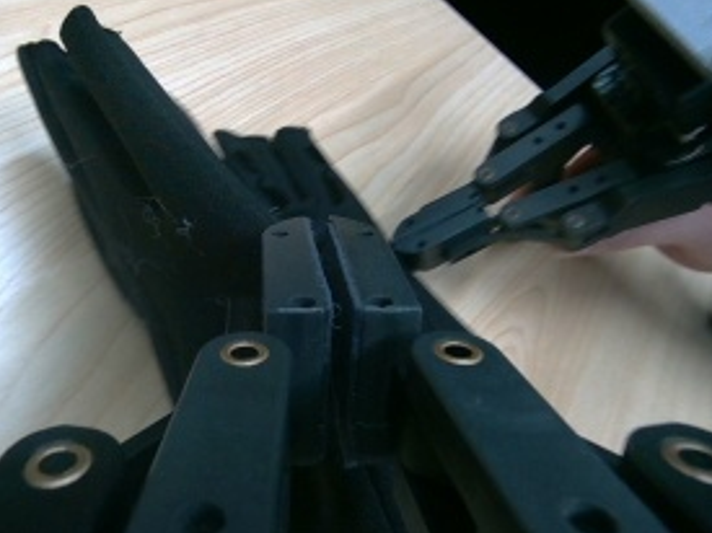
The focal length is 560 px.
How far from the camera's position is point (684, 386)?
0.33 meters

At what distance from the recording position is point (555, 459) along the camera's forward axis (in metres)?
0.06

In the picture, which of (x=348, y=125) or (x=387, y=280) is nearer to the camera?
(x=387, y=280)

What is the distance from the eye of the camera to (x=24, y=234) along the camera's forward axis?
17.1 centimetres

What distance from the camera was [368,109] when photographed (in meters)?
0.32

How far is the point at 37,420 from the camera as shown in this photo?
145mm

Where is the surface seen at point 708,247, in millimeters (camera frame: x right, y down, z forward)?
(148, -8, 260)

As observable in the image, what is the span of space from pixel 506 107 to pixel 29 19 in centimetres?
30.3

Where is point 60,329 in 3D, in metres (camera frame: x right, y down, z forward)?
(-0.091, 0.020, 0.161)

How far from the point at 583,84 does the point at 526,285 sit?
0.10 meters

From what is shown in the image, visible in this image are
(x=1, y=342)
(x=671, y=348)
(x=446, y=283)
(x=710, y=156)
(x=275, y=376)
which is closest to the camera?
(x=275, y=376)

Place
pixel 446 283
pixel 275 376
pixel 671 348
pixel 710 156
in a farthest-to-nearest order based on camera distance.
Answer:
pixel 671 348, pixel 446 283, pixel 710 156, pixel 275 376

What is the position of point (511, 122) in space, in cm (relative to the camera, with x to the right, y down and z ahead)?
(6.4, -6.0, 24.6)

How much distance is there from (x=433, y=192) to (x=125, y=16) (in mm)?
176

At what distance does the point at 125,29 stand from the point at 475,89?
0.24m

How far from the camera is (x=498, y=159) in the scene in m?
0.24

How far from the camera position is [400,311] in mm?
85

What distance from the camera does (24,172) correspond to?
183 millimetres

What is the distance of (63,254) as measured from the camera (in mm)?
174

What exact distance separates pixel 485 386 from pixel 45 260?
154 mm

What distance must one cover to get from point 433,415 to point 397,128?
10.54 inches

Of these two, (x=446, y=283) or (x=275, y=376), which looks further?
(x=446, y=283)

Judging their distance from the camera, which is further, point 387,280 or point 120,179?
point 120,179
